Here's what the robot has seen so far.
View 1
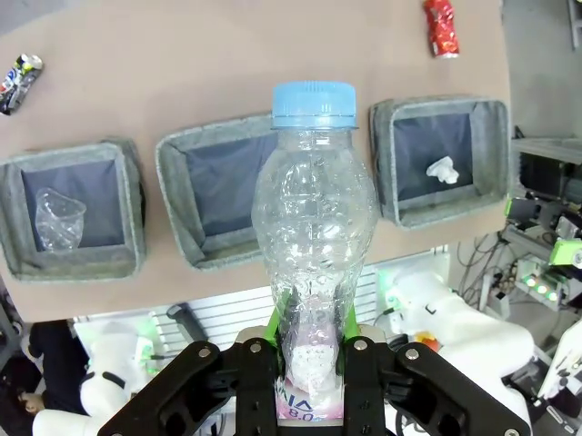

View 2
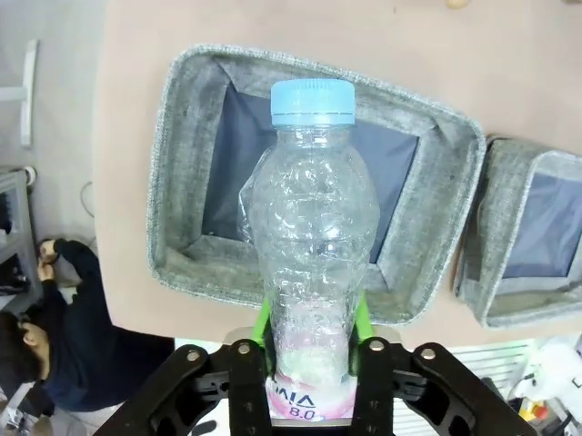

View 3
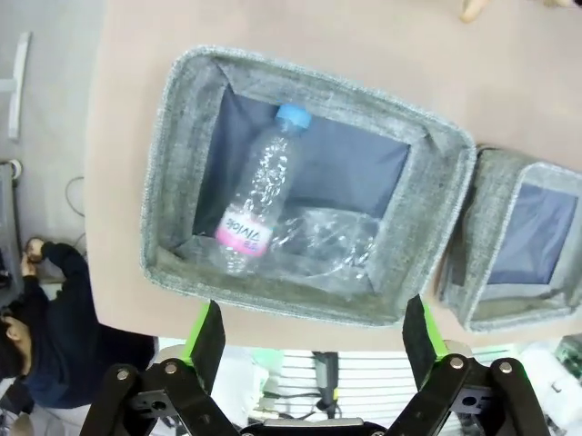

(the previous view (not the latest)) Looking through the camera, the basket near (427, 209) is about 14 inches away.
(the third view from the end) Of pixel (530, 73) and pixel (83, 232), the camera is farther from pixel (530, 73).
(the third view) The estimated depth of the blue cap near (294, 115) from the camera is 12 inches.
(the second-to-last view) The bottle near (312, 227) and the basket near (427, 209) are 11 inches apart.
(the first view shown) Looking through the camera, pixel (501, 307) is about 84 inches away.
